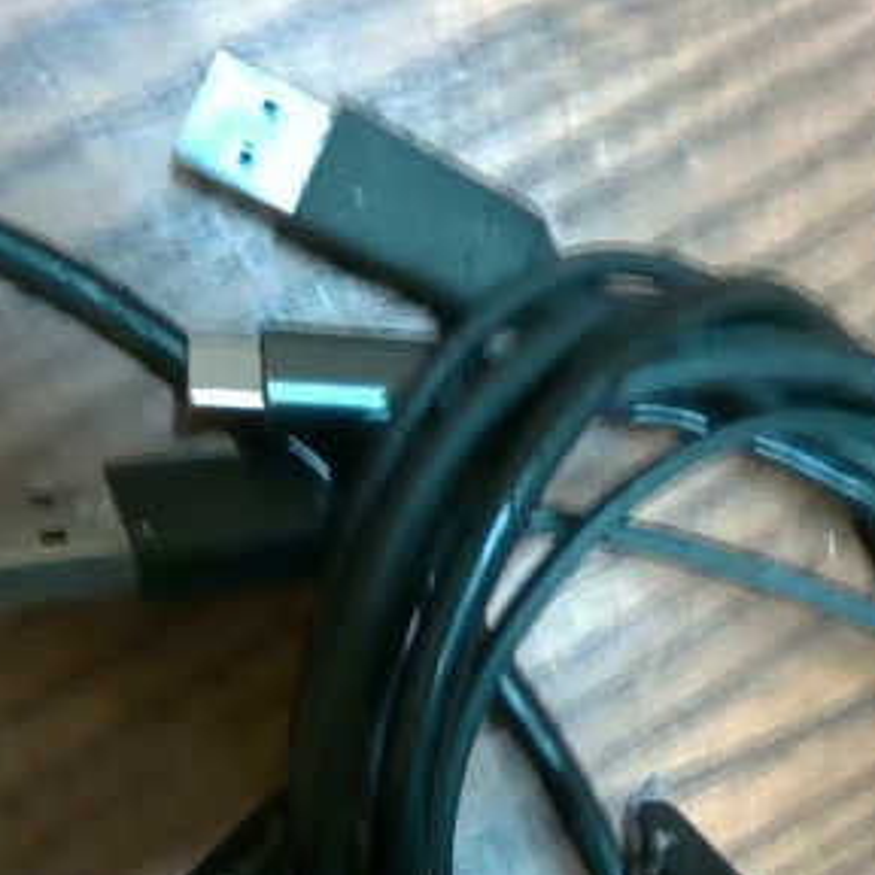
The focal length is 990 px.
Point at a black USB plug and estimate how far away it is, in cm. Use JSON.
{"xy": [372, 199], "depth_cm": 10.5}
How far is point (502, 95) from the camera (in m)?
0.113
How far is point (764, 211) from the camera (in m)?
0.123
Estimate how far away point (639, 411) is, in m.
0.109
